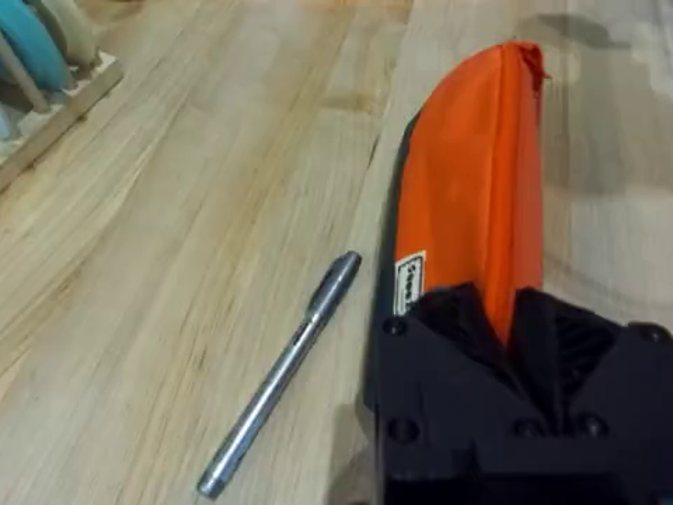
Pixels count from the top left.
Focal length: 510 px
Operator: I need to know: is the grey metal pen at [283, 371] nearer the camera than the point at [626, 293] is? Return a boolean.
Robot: True
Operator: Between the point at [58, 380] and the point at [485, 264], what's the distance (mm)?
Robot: 209 millimetres.
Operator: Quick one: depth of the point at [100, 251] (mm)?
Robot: 295 millimetres.
